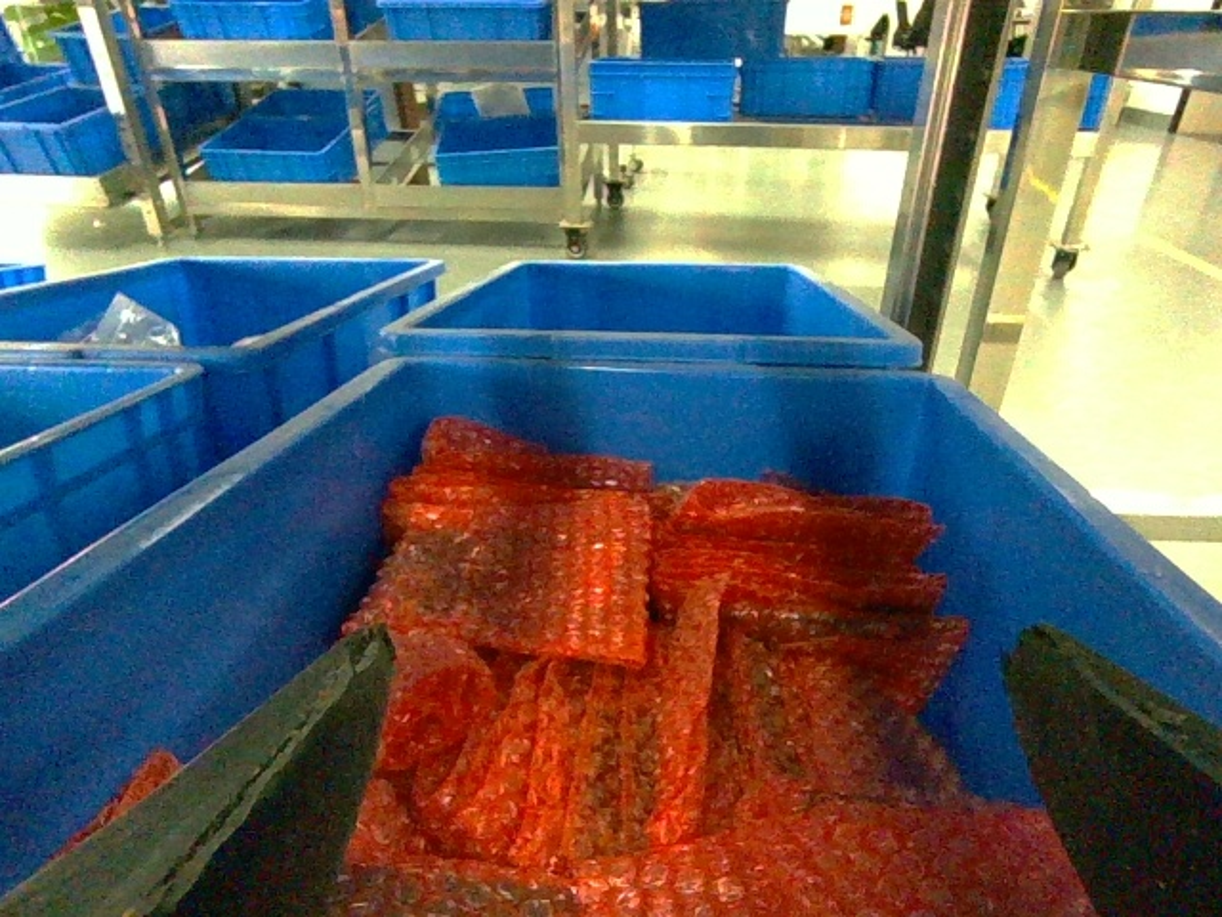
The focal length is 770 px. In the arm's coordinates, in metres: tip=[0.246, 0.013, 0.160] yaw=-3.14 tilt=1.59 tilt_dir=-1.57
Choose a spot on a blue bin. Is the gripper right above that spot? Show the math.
Blue bin: at (1070, 518)
Going straight down, the gripper lands: below the picture
Gap right in the picture ~ 0.157 m
Gap up in the picture ~ 0.170 m
Picture right, in the arm's axes = (cos(yaw), sin(yaw)) = (cos(-3.14), sin(-3.14)) = (-1.000, -0.002)
Picture up, in the arm's axes = (-sin(yaw), cos(yaw)) = (0.002, -1.000)
Move = gap right * picture right + gap up * picture up = 0.157 * (-1.000, -0.002) + 0.170 * (0.002, -1.000) = (-0.157, -0.170) m
New position = tip + move = (0.246, 0.013) + (-0.157, -0.170) = (0.089, -0.157) m
Distance to move = sqrt((-0.157)**2 + (-0.170)**2) = 0.231 m
Lined up (within 0.02 m)? 0.231 >= 0.02, so no
